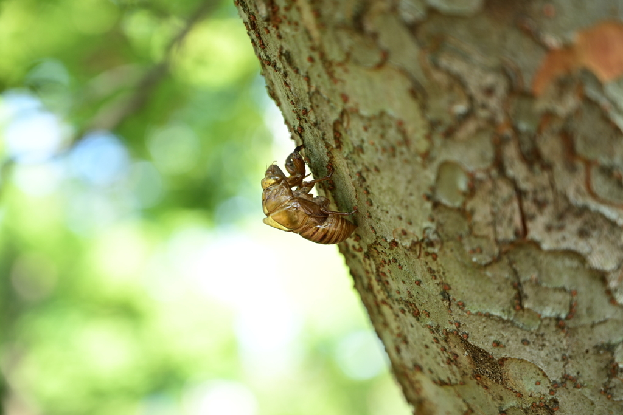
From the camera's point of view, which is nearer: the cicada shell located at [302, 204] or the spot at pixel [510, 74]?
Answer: the spot at pixel [510, 74]
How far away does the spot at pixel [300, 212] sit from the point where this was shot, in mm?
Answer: 146 mm
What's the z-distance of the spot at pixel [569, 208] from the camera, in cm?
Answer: 9.0 cm
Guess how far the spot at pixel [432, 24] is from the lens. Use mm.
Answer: 85 mm
